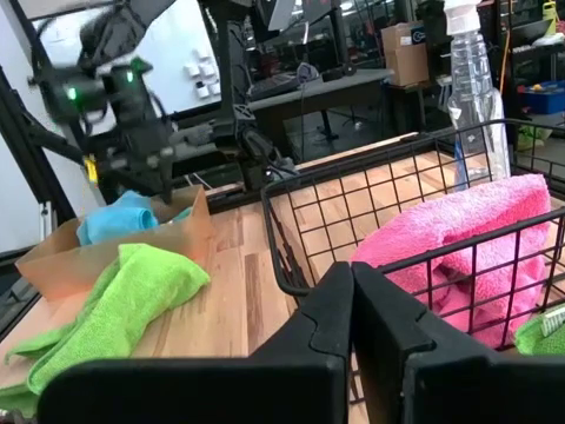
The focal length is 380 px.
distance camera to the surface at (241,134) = 70.3 cm
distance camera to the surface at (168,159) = 59.6 cm
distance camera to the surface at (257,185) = 77.1 cm
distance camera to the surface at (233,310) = 43.6 cm
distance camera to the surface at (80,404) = 3.6 cm
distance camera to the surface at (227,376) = 3.5 cm
